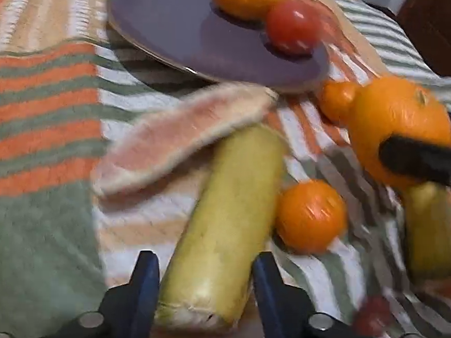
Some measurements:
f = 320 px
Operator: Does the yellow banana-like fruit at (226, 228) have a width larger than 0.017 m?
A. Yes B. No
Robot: A
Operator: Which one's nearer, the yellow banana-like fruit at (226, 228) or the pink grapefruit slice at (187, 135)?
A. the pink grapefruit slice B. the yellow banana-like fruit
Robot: B
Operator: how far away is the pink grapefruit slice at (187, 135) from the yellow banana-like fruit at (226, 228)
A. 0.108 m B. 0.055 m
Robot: B
